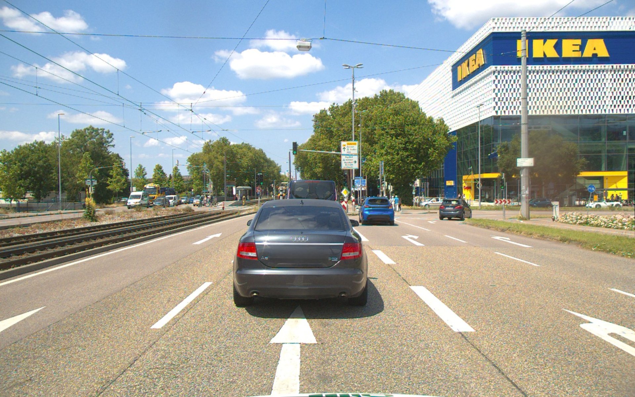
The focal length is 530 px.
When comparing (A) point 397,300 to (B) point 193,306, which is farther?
(A) point 397,300

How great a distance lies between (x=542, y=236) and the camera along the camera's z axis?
20.4 m

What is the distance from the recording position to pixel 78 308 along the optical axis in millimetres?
7242

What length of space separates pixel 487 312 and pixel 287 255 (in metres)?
2.70

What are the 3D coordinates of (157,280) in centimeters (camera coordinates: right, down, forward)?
(-297, 146, 962)

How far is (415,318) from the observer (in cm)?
677

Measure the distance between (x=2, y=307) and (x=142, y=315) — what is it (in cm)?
221

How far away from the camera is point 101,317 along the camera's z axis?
21.9 feet

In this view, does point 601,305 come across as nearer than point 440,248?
Yes

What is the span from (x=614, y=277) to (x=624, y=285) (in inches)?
37.4

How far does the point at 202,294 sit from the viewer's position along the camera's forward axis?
8.23 m

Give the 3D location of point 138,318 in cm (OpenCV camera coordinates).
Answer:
(-227, 144, 658)

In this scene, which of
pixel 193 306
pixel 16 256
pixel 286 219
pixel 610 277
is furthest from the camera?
pixel 16 256

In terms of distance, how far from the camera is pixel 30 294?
26.7ft

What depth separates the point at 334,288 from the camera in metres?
6.53

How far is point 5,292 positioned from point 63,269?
7.87 feet

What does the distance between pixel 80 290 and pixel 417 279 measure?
5.76 m

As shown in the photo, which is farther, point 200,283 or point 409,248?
point 409,248

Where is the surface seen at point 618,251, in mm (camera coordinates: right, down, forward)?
(8299, 1504, 14974)

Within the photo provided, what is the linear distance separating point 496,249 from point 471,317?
368 inches

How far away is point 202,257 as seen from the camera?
512 inches

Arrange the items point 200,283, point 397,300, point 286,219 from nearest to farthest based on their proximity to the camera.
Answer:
point 397,300, point 286,219, point 200,283

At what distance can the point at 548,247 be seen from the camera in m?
16.5
